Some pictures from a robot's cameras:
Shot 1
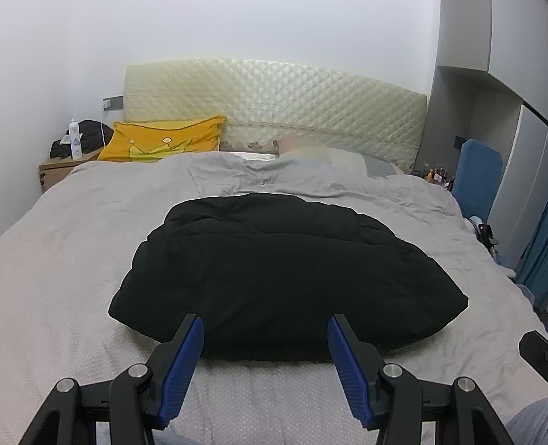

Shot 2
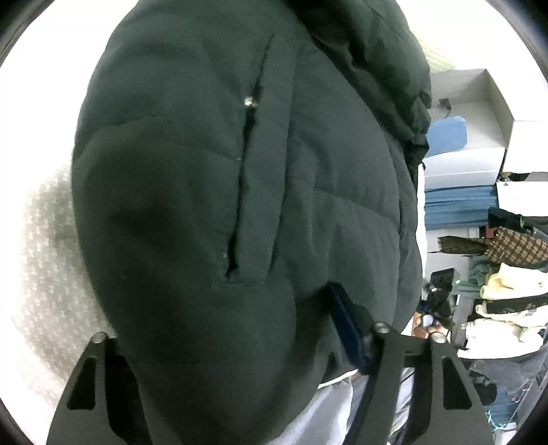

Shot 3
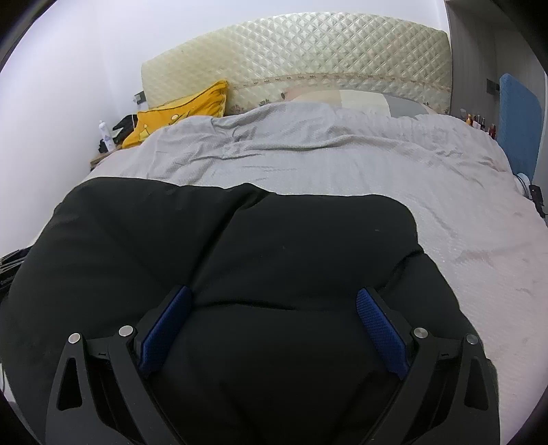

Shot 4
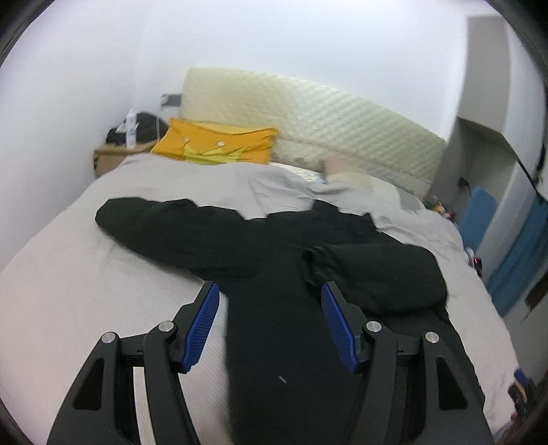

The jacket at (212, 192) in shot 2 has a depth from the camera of 9.0 cm.
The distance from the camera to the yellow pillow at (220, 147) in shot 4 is 96.1 cm.
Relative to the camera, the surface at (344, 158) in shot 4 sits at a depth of 112.5 cm.
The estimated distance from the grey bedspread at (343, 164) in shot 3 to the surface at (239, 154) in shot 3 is 24.2 cm.
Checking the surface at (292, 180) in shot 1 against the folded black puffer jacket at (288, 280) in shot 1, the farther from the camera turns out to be the surface at (292, 180) in shot 1.
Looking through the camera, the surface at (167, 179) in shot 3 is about 44.8 cm away.
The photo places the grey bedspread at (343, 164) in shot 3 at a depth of 37.3 cm.
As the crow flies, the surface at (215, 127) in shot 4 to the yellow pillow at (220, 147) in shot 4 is 18.1 cm.
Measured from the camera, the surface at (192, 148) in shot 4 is 90.1 cm away.
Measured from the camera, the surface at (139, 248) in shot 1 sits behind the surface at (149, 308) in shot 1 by 6.9 cm.
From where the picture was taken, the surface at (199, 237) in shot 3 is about 12.8 cm away.
